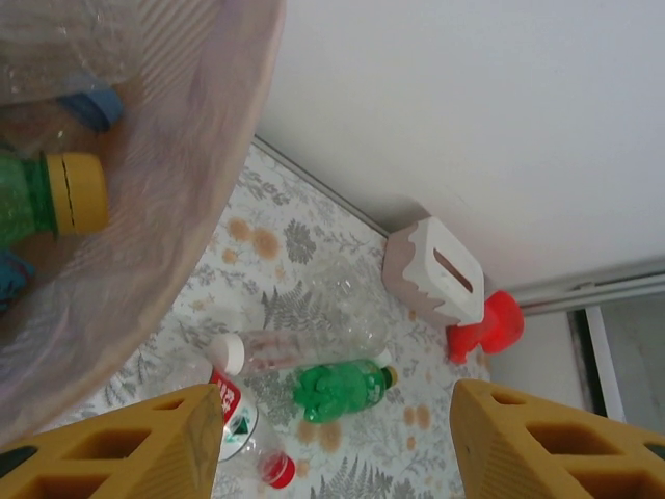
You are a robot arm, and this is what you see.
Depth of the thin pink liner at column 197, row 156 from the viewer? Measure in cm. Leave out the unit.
11.8
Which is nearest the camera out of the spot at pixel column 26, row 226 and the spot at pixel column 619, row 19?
spot at pixel column 26, row 226
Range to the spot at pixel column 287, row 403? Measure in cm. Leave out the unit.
47.3
